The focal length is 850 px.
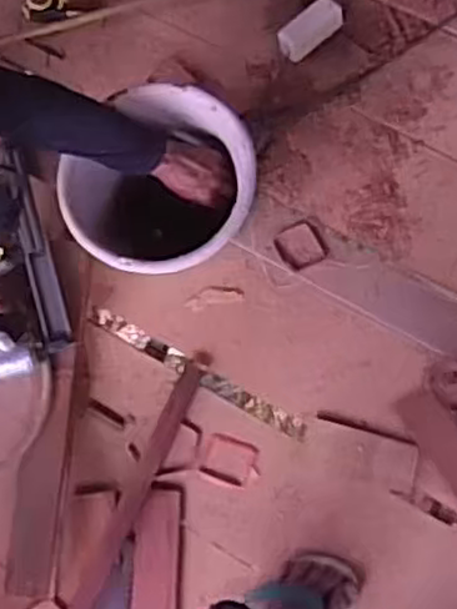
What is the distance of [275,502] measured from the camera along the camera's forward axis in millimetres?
1310

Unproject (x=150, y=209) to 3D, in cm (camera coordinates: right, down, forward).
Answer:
(-12.1, -14.8, 131.3)

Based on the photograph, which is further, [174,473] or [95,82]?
[95,82]

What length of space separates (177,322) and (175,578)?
381 mm

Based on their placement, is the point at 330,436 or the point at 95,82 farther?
the point at 95,82

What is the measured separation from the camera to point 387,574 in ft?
4.206

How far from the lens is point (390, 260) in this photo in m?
1.345

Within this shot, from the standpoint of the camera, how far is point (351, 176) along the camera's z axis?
1.360 m

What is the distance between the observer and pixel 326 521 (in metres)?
1.299

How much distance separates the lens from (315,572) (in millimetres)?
1268

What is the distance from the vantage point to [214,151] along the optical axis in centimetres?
122.8

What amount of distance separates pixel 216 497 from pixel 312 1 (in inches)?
30.83

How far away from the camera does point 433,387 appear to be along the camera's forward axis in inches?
51.37

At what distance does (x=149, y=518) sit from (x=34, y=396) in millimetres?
254

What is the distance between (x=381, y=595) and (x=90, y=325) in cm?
58.6

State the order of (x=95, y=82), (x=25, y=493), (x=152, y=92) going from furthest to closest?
(x=95, y=82), (x=25, y=493), (x=152, y=92)

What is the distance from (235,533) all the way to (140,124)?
0.619m

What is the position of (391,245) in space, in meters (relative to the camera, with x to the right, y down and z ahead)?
(0.250, -0.093, 1.345)

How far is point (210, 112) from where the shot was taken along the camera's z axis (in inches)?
47.06

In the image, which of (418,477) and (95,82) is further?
(95,82)

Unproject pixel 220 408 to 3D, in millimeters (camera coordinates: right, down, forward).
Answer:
(-14, 159, 1335)

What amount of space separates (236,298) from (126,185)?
245mm

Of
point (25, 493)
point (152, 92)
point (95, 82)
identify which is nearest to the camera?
point (152, 92)
